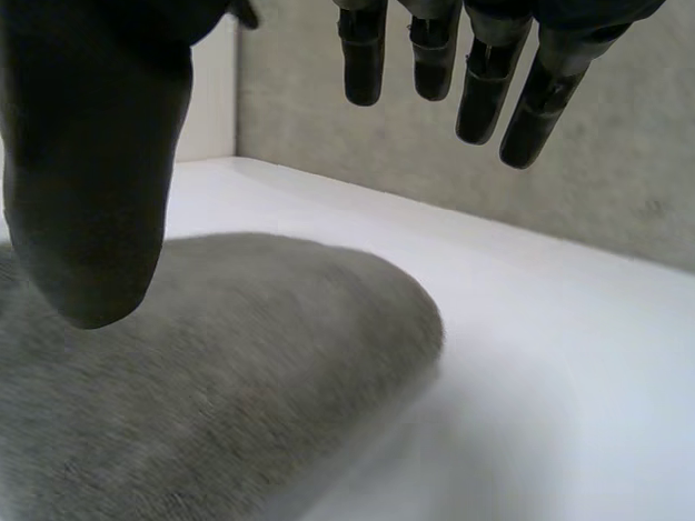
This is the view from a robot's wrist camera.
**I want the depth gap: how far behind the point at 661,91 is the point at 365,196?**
9 inches

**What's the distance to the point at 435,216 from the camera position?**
27 inches

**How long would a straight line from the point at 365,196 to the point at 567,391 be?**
20 inches

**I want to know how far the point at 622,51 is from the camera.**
21 inches

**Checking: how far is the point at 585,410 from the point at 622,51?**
18 inches

